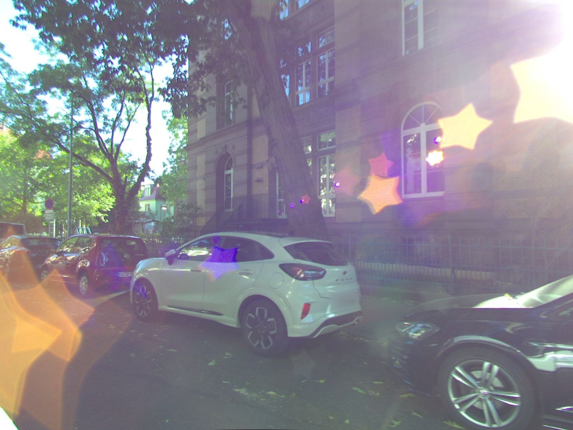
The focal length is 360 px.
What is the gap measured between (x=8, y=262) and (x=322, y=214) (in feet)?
32.0

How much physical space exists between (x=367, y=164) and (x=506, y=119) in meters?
4.17

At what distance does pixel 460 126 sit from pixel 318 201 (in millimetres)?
4707

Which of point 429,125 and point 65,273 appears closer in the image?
point 65,273

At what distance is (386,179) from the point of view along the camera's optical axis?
12.2 m

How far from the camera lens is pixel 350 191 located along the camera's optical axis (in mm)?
13539

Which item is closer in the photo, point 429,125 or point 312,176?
point 312,176

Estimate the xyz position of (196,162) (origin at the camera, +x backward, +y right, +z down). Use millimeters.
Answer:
(-21801, -5588, -3163)

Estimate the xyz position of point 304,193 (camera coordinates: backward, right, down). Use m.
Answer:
(-9.37, 0.46, -0.55)

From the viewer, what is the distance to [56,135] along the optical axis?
632 inches

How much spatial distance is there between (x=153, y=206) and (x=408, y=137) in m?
61.1

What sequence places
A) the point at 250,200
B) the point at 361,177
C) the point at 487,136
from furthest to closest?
1. the point at 250,200
2. the point at 361,177
3. the point at 487,136

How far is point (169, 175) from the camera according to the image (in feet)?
108

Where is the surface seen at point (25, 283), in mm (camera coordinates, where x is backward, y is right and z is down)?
(-10312, -7957, 2040)

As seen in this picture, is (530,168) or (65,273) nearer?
(65,273)

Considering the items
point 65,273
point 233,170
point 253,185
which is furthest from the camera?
point 233,170

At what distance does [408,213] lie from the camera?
468 inches

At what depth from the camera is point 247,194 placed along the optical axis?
57.9 ft

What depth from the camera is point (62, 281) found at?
8524 mm

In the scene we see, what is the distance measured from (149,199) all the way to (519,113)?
6587 cm

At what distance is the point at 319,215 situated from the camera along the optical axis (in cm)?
940

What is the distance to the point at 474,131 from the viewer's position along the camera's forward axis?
33.8 feet

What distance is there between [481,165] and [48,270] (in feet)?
39.3
